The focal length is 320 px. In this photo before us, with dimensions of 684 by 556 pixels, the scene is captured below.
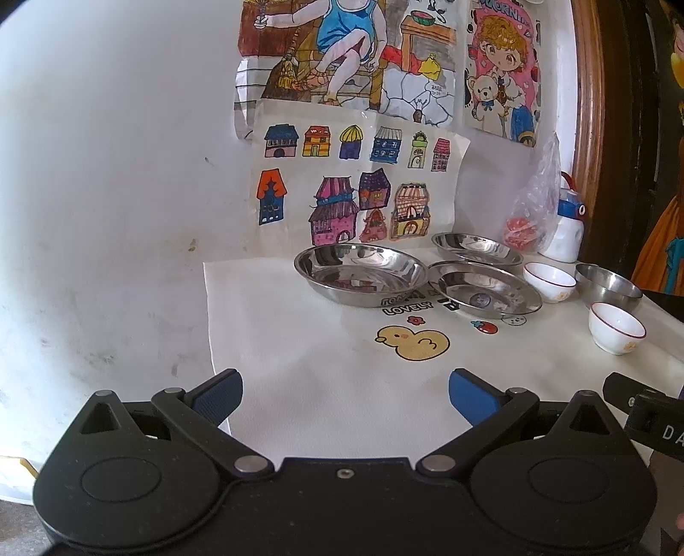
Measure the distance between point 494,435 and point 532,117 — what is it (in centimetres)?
79.3

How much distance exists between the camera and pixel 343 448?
19.1cm

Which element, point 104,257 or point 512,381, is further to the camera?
point 104,257

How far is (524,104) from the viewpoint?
55.1cm

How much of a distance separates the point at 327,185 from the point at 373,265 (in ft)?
0.484

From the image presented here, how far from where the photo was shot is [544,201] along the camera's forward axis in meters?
0.537

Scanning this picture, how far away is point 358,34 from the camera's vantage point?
37.5cm

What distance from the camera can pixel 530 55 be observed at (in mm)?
495

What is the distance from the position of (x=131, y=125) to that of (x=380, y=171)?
39.5 cm

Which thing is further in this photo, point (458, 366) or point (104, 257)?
point (104, 257)

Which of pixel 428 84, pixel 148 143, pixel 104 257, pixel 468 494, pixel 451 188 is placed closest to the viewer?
pixel 468 494

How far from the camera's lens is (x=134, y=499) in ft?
0.128

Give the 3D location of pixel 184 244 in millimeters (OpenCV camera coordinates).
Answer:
(-236, -74, 425)

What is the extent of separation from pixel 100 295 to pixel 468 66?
76.4 cm

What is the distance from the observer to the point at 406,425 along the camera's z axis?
0.211 meters

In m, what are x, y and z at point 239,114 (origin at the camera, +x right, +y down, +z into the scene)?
(-0.146, -0.251, 0.376)

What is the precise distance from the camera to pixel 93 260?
0.370 m

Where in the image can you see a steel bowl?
(607, 285)
